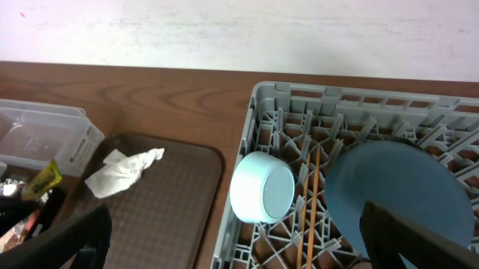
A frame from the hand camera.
[INFO] forward gap from the jaw tips along the gripper's pointing direction to the chopstick at pixel (307,180): 30.4 cm
[INFO] the white bowl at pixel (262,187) offset from gripper (L/R): right by 3.5 cm
[INFO] forward fingertip travel left to the white bowl: 21.6 cm
[INFO] required lateral move for the chopstick at pixel (307,180): right
